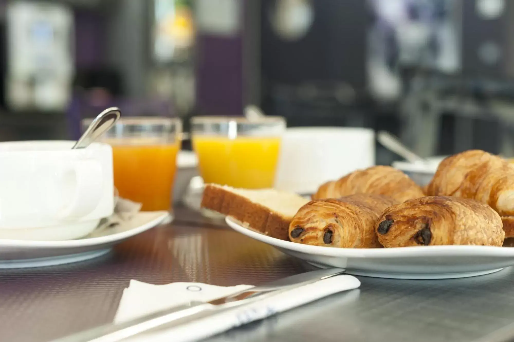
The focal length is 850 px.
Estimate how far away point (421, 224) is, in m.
0.503
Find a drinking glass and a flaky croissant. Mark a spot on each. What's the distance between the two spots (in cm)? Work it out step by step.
Drinking glass: pixel (145, 158), depth ≈ 72.2 cm
Flaky croissant: pixel (439, 223), depth ≈ 49.7 cm
Offset in the image plane ≈ 20.5 cm
Depth offset = 72.2 - 49.7 = 22.5 cm
Distance = √(offset in the image plane² + depth offset²) = √(20.5² + 22.5²) = 30.4 cm
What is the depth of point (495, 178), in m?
0.555
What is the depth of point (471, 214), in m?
0.501
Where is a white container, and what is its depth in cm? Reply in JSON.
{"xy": [322, 156], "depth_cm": 80.4}
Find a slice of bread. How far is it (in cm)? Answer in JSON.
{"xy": [255, 207], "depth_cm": 59.5}
